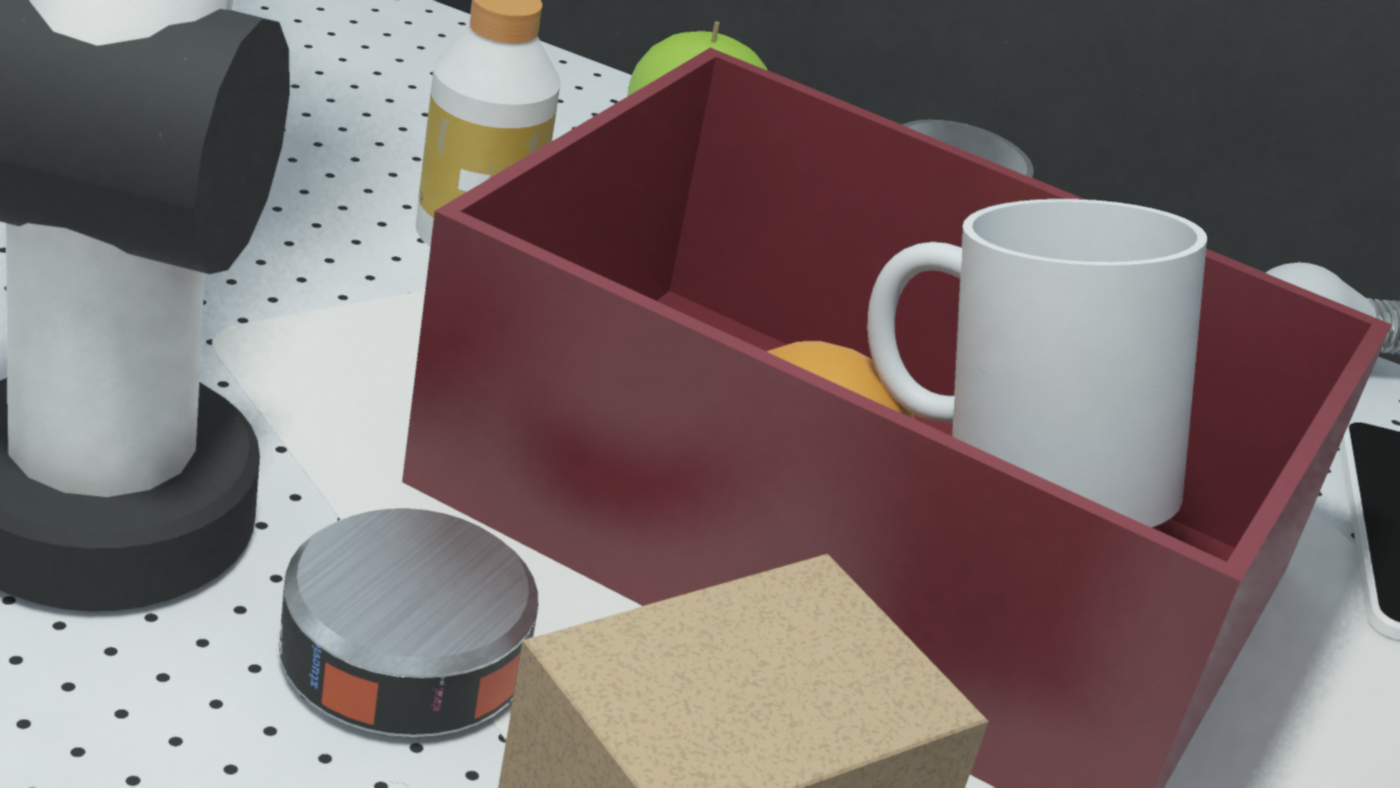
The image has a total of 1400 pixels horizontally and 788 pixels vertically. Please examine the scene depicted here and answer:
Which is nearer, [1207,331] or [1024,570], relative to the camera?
[1024,570]

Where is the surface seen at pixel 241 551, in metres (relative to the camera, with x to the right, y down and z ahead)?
(-0.163, 0.056, 0.735)

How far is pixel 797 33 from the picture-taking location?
4.462ft

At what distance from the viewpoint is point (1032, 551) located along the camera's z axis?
2.171 feet

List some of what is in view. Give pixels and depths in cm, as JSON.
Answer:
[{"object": "can", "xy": [406, 621], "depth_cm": 67.5}]

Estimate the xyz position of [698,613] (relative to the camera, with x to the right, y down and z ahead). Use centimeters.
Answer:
(0.0, 6.5, 61.4)

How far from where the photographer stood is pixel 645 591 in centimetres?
75.3

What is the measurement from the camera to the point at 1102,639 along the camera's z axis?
2.174 feet

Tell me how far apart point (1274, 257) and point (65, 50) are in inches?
34.09

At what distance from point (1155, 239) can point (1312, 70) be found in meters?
0.547

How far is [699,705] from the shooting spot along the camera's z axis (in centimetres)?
58.1

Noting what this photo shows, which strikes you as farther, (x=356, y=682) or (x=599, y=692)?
(x=356, y=682)

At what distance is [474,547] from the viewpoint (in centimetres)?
71.2

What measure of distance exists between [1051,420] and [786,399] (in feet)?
0.294

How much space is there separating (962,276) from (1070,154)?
0.628m

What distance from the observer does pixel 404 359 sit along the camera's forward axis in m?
0.860

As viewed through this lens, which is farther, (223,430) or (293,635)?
(223,430)

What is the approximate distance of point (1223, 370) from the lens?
2.683ft
